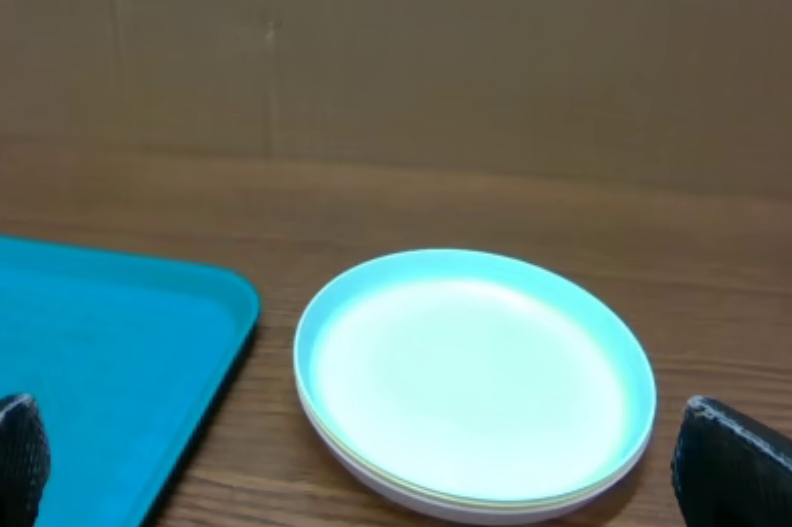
How far away along the pointing direction is the white plate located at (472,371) from the gripper fingertips (cm)?
21.6
Camera view: the white plate left or right of the gripper?
right
